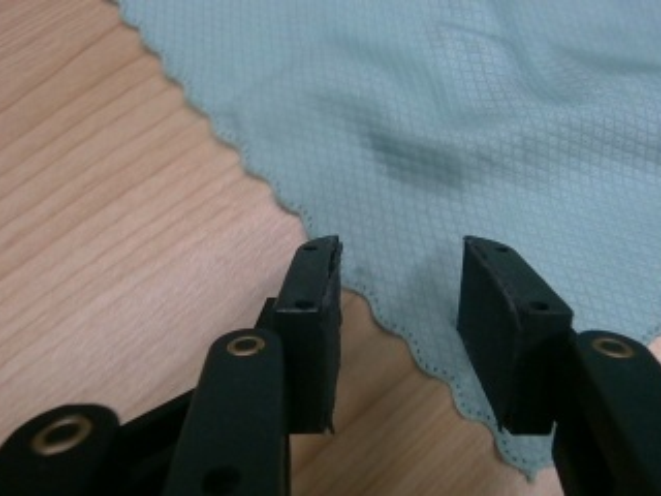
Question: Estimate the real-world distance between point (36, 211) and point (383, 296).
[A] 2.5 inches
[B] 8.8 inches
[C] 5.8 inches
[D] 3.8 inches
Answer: [D] 3.8 inches

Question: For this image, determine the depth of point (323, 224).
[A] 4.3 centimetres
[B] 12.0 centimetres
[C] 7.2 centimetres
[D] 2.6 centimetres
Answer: [B] 12.0 centimetres

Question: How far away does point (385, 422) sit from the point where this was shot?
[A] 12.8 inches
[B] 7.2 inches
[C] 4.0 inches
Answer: [C] 4.0 inches

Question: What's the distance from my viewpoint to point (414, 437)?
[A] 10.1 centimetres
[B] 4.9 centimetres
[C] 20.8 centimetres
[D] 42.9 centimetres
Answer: [A] 10.1 centimetres

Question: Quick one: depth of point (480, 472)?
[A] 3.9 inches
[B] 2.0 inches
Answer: [A] 3.9 inches

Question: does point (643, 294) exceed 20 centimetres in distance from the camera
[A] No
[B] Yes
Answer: [A] No

